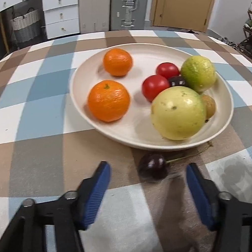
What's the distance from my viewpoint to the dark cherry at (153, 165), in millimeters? 136mm
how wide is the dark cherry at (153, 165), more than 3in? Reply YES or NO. NO
